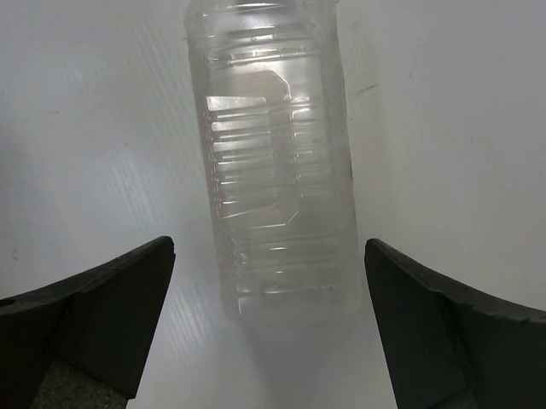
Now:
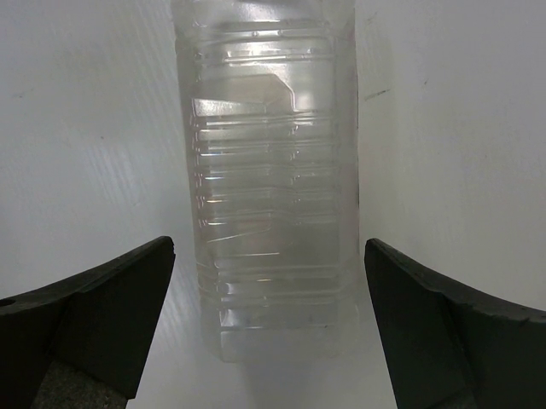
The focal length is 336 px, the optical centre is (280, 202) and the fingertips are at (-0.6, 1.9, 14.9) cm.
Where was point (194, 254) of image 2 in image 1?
[212, 233]
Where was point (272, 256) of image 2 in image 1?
[279, 228]
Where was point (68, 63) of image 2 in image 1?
[96, 81]
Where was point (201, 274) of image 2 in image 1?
[219, 249]
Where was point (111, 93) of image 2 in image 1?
[133, 104]
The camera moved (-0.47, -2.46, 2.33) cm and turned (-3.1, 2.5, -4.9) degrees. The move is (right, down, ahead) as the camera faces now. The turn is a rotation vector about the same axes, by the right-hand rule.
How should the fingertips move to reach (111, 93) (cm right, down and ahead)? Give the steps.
Same point in image 1: (133, 104)
Lens distortion: small
Corrected for the turn = (133, 104) rotated by (3.1, -2.5, 4.9) degrees = (122, 68)
Parallax in y = 68 - 93 = -25 px
Pixels from centre = 68 - 202 = -134 px
Depth = (focal length * move down - pixels from centre * move ahead) / parallax = (336 * (-2.46) - (-134) * 2.33) / (-25) = (-826.56 - (-312.22)) / (-25) = -514.34 / (-25) = 20.6 cm
Right of the camera ~ -10.5 cm
Down from the camera ~ -6.8 cm
Offset = (right, down, depth) - fingertips = (-10.5, -6.8, 20.6) - (-0.6, 1.9, 14.9) = (-9.9, -8.7, 5.7) cm
Is that point where the fingertips would close? no
